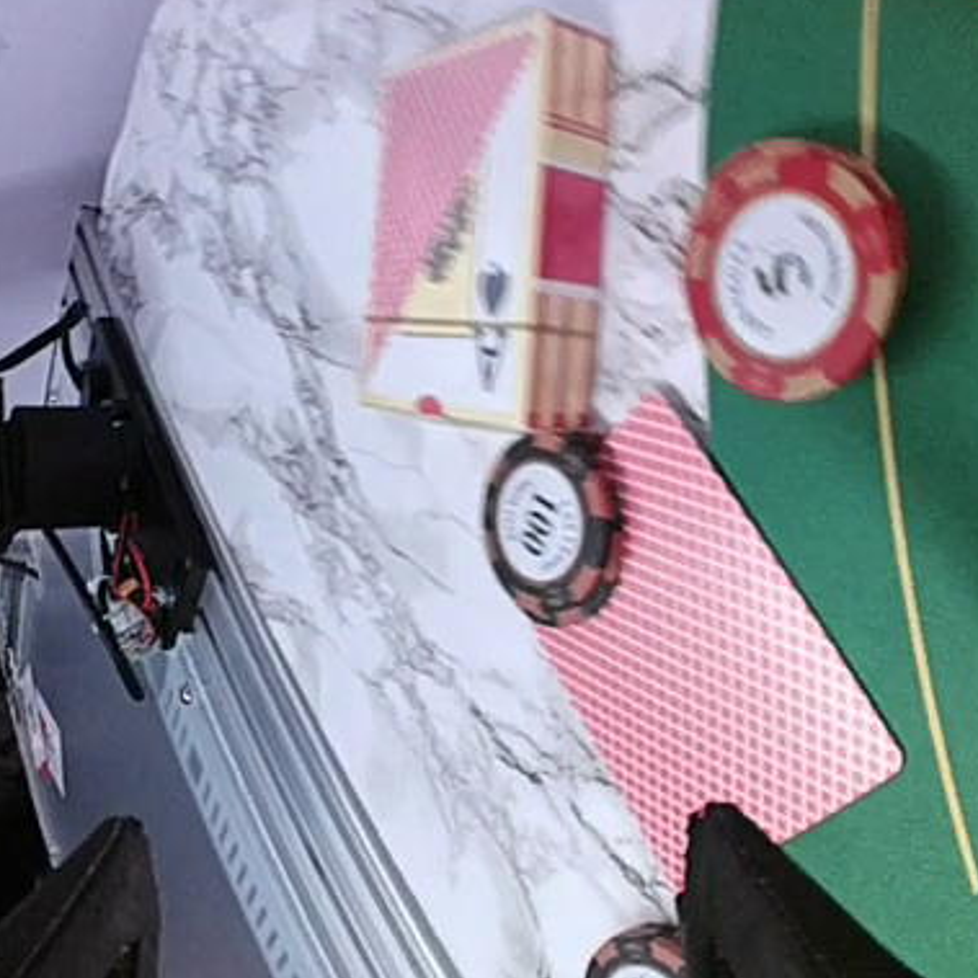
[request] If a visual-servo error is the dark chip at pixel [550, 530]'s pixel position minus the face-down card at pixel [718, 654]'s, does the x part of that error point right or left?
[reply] left
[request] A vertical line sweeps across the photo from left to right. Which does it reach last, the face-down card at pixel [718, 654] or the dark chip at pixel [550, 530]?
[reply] the face-down card
